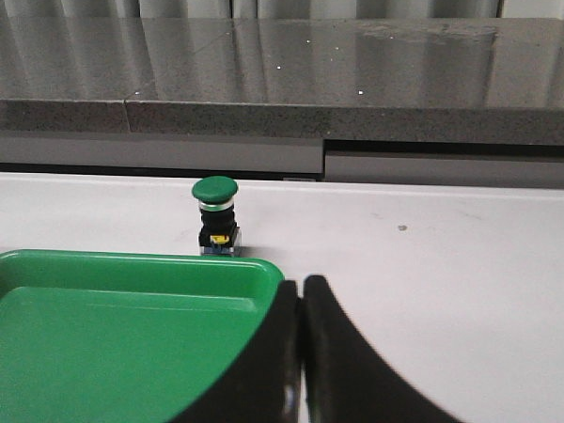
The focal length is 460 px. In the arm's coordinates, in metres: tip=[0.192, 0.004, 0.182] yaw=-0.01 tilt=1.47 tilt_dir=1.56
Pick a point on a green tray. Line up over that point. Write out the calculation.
Green tray: pixel (114, 337)
Spot straight below the gripper: below the picture
Gap right in the picture: about -0.141 m
Gap up in the picture: about 0.166 m
Picture right, in the arm's axes = (cos(yaw), sin(yaw)) = (cos(-0.01), sin(-0.01)) = (1.000, -0.010)
Picture up, in the arm's axes = (-sin(yaw), cos(yaw)) = (0.010, 1.000)
Move = gap right * picture right + gap up * picture up = -0.141 * (1.000, -0.010) + 0.166 * (0.010, 1.000) = (-0.139, 0.167) m
Target = tip + move = (0.192, 0.004) + (-0.139, 0.167) = (0.053, 0.171) m
Distance to move = sqrt((-0.139)^2 + 0.167^2) = 0.217 m
Lined up before moving (within 0.02 m)? 0.217 >= 0.02, so no
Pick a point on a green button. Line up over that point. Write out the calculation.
Green button: pixel (216, 188)
Spot straight below the gripper: below the picture
Gap right in the picture: about -0.074 m
Gap up in the picture: about 0.254 m
Picture right, in the arm's axes = (cos(yaw), sin(yaw)) = (cos(-0.01), sin(-0.01)) = (1.000, -0.010)
Picture up, in the arm's axes = (-sin(yaw), cos(yaw)) = (0.010, 1.000)
Move = gap right * picture right + gap up * picture up = -0.074 * (1.000, -0.010) + 0.254 * (0.010, 1.000) = (-0.071, 0.255) m
Target = tip + move = (0.192, 0.004) + (-0.071, 0.255) = (0.121, 0.259) m
Distance to move = sqrt((-0.071)^2 + 0.255^2) = 0.265 m
Lined up before moving (within 0.02 m)? 0.265 >= 0.02, so no
